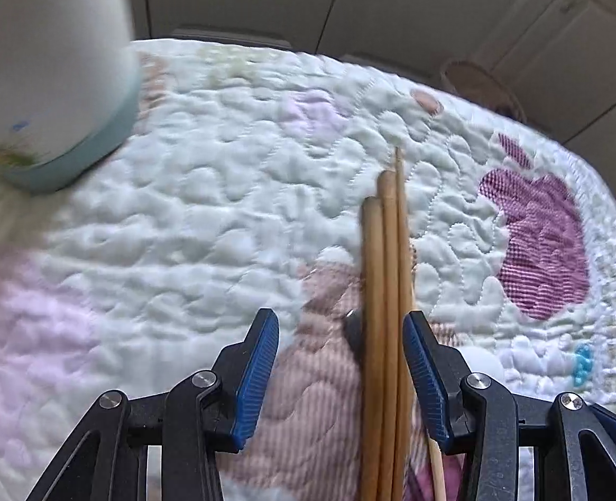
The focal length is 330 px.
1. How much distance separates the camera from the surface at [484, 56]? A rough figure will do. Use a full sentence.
The z-distance from the camera to the surface at [484, 56] is 640 mm.
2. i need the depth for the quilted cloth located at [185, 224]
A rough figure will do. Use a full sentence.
The distance between the lens and the quilted cloth located at [185, 224] is 142 mm.
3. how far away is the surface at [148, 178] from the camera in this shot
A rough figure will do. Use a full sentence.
The surface at [148, 178] appears at a camera distance of 145 mm.
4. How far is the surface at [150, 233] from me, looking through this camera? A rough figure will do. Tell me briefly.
The camera depth at the surface at [150, 233] is 138 mm.
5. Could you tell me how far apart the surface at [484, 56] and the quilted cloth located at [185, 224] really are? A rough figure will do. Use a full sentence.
The 3D distance between the surface at [484, 56] and the quilted cloth located at [185, 224] comes to 859 mm.
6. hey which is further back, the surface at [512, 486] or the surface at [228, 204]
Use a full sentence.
Checking the surface at [512, 486] against the surface at [228, 204], the farther from the camera turns out to be the surface at [228, 204].
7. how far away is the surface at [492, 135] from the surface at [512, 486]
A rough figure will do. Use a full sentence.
The direct distance between the surface at [512, 486] and the surface at [492, 135] works out to 224 mm.
